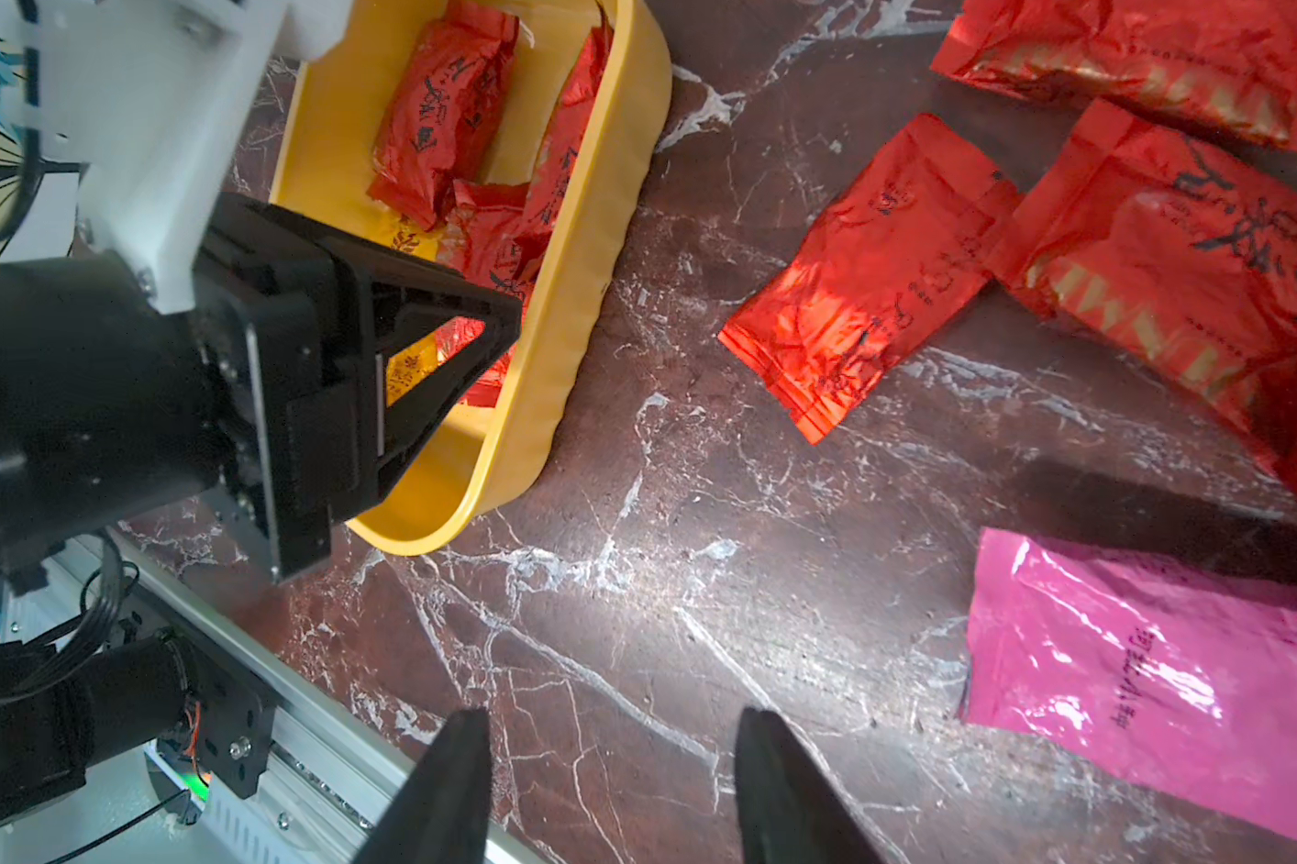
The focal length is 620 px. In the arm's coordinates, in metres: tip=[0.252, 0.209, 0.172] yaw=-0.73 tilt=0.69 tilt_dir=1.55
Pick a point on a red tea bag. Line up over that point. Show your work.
Red tea bag: pixel (444, 112)
Where the gripper would land: (809, 547)
Gap right in the image ≈ -0.153 m
Gap up in the image ≈ 0.173 m
Image right, in the arm's axes = (cos(yaw), sin(yaw)) = (cos(-0.73), sin(-0.73)) = (0.745, -0.667)
Image up, in the arm's axes = (-sin(yaw), cos(yaw)) = (0.667, 0.745)
Move = gap right * image right + gap up * image up = -0.153 * (0.745, -0.667) + 0.173 * (0.667, 0.745) = (0.001, 0.231) m
New position = tip + move = (0.252, 0.209) + (0.001, 0.231) = (0.253, 0.440) m
Distance to move = sqrt(0.001^2 + 0.231^2) = 0.231 m
Lined up before the move (within 0.02 m)? 0.231 >= 0.02, so no
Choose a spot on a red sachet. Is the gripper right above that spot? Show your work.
Red sachet: pixel (1269, 307)
Where the gripper would land: (809, 547)
Gap right in the image ≈ 0.121 m
Gap up in the image ≈ 0.075 m
Image right, in the arm's axes = (cos(yaw), sin(yaw)) = (cos(-0.73), sin(-0.73)) = (0.745, -0.667)
Image up, in the arm's axes = (-sin(yaw), cos(yaw)) = (0.667, 0.745)
Move = gap right * image right + gap up * image up = 0.121 * (0.745, -0.667) + 0.075 * (0.667, 0.745) = (0.140, -0.025) m
New position = tip + move = (0.252, 0.209) + (0.140, -0.025) = (0.392, 0.184) m
Distance to move = sqrt(0.140^2 + (-0.025)^2) = 0.142 m
Lined up (within 0.02 m)? 0.142 >= 0.02, so no
